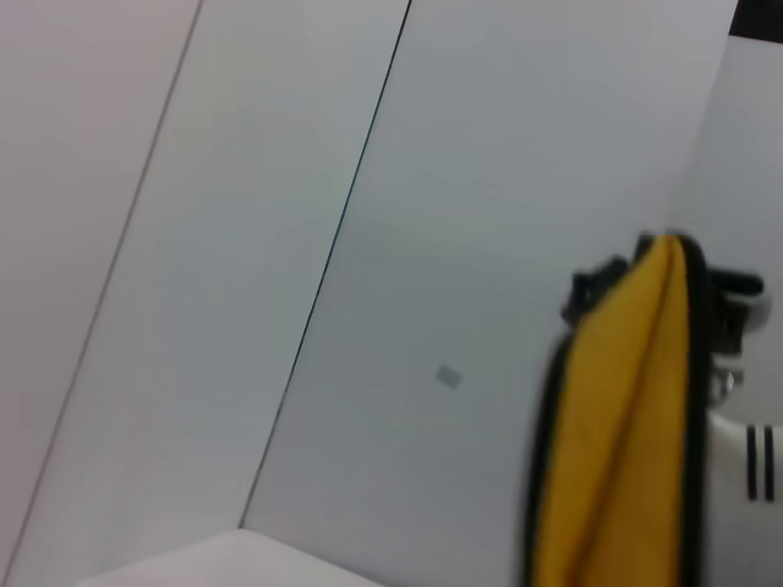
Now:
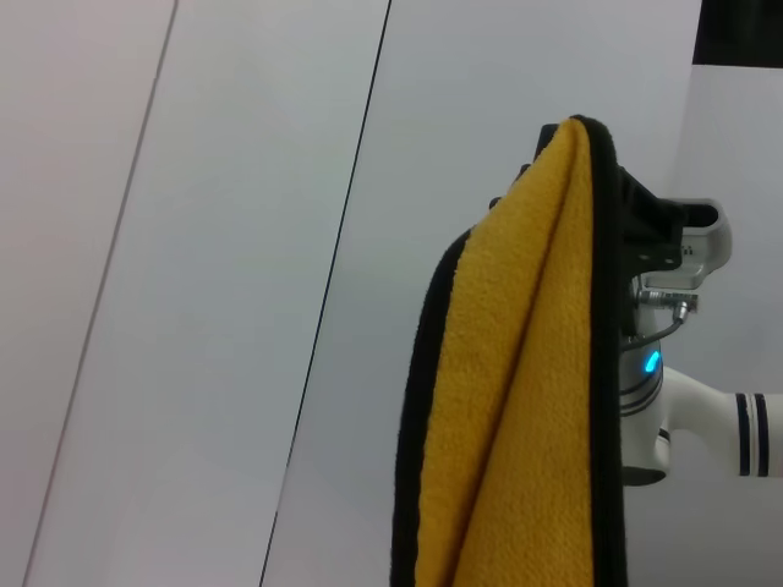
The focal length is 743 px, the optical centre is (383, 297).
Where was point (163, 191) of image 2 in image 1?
[193, 128]
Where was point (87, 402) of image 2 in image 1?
[106, 330]
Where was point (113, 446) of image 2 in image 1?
[126, 373]
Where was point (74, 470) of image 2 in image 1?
[88, 393]
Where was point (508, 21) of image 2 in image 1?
out of view
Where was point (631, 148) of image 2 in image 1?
[656, 124]
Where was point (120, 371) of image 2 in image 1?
[139, 302]
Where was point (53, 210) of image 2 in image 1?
[88, 142]
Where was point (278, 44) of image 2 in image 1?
out of view
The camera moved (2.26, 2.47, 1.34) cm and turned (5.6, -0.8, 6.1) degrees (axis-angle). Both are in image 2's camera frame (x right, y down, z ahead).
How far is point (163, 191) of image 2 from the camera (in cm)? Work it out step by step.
Same point in image 1: (193, 128)
Lens distortion: small
Without the rotation = (193, 128) rotated by (-5.6, 0.8, -6.1) degrees = (194, 223)
Parallax in y = 223 − 191 = 32 px
Pixels from centre = 223 − 297 = -74 px
Depth = (focal length × move down − pixels from centre × move ahead) ÷ parallax = (743 × 2.47 − (-74) × 1.34) ÷ 32 = (1835.21 − (-99.16)) ÷ 32 = 1934.37 ÷ 32 = 60.4 cm
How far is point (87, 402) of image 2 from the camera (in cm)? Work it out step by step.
Same point in image 1: (106, 330)
Lens distortion: small
Without the rotation = (106, 330) rotated by (-5.6, 0.8, -6.1) degrees = (124, 432)
Parallax in x = 124 − 87 = 37 px
Pixels from centre = 124 − 383 = -259 px
Depth = (focal length × move right − pixels from centre × move ahead) ÷ parallax = (743 × 2.26 − (-259) × 1.34) ÷ 37 = (1679.18 − (-347.06)) ÷ 37 = 2026.24 ÷ 37 = 54.8 cm
